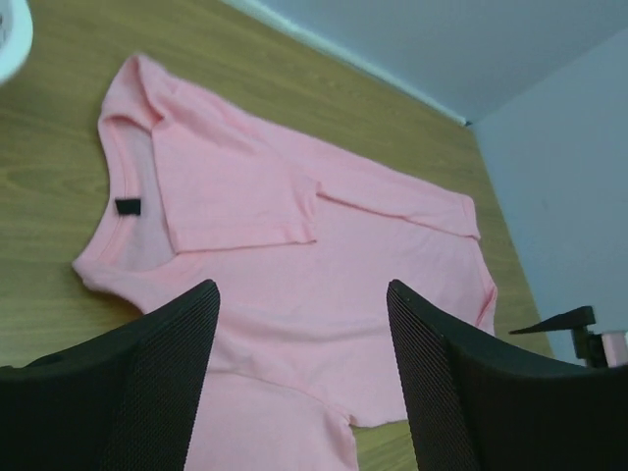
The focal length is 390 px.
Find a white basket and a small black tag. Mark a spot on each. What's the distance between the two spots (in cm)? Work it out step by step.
White basket: pixel (18, 34), depth ≈ 23.0 cm
Small black tag: pixel (130, 206), depth ≈ 32.2 cm
Offset in the image plane ≈ 9.8 cm
Depth offset = 32.2 − 23.0 = 9.2 cm
Straight-line distance = √(offset in the image plane² + depth offset²) = √(9.8² + 9.2²) = 13.4 cm
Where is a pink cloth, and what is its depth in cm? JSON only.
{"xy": [301, 228], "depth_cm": 43.9}
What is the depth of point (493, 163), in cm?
91.3
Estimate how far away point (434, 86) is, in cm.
82.3
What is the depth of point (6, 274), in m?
0.254
